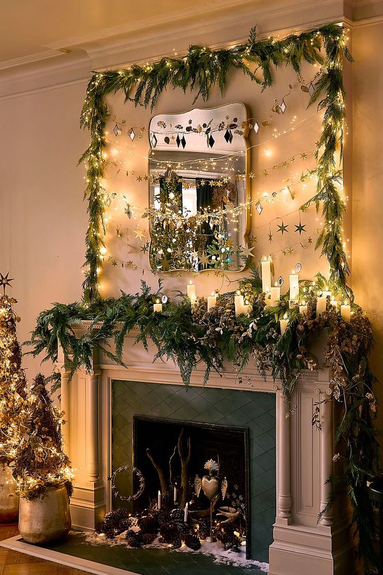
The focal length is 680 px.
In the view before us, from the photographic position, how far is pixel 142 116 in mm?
4215

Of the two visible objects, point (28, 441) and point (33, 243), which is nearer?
point (28, 441)

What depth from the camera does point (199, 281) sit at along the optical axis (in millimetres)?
3974

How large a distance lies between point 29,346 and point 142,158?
166cm

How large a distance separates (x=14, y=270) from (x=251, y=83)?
2302mm

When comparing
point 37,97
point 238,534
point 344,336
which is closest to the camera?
point 344,336

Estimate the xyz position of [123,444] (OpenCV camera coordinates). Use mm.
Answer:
(-421, 968, 4195)

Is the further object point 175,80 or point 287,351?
point 175,80

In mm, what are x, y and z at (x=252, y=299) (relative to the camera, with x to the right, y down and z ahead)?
(319, 62, 3579)

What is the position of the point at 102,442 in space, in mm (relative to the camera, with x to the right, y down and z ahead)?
(-553, 967, 4240)

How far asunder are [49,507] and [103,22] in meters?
2.82

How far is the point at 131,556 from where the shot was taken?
3.72 metres

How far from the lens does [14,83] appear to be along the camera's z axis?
502 cm

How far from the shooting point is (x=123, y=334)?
12.6ft

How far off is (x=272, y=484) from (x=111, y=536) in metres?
1.09

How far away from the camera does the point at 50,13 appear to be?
12.8 feet

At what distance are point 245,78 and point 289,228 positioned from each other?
34.9 inches

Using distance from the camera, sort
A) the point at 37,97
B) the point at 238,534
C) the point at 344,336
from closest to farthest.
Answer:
1. the point at 344,336
2. the point at 238,534
3. the point at 37,97

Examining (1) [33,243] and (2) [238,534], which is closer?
(2) [238,534]

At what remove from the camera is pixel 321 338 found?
10.9ft

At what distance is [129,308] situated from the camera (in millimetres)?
3933

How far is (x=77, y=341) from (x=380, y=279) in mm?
1789

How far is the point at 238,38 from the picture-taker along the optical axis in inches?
150
